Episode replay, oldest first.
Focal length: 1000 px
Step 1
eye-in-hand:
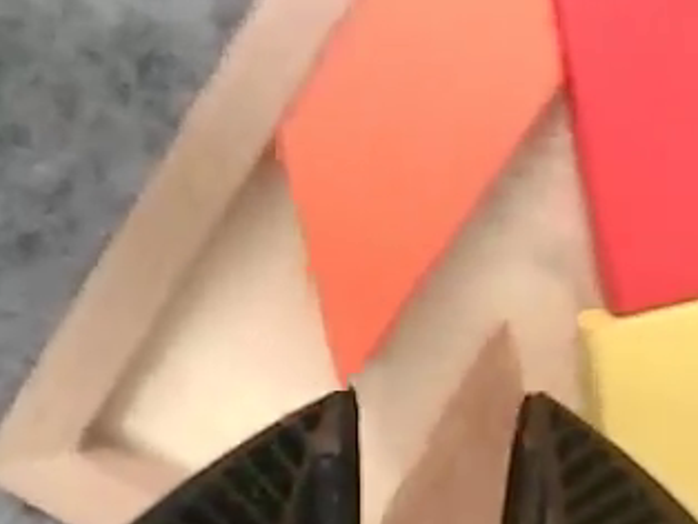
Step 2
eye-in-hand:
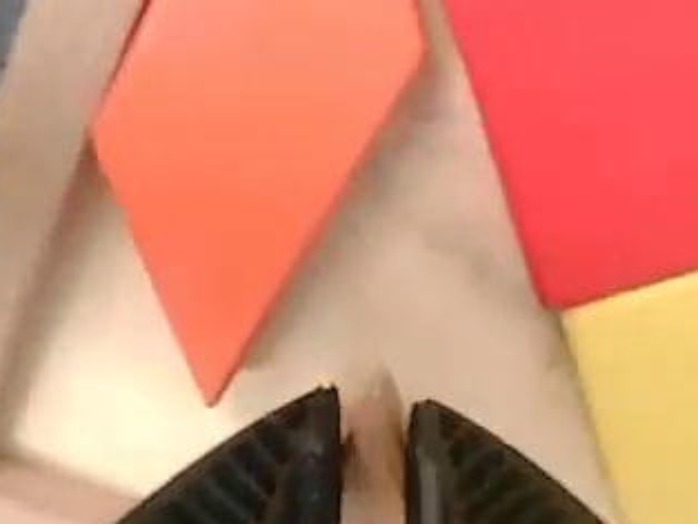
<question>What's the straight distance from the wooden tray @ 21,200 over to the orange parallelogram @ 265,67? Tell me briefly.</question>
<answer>0.032 m</answer>
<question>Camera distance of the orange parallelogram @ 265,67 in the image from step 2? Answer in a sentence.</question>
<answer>The orange parallelogram @ 265,67 in the image from step 2 sits about 0.101 m away.</answer>
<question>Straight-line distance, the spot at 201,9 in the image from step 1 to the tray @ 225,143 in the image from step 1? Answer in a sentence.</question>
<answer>The distance is about 0.018 m.</answer>
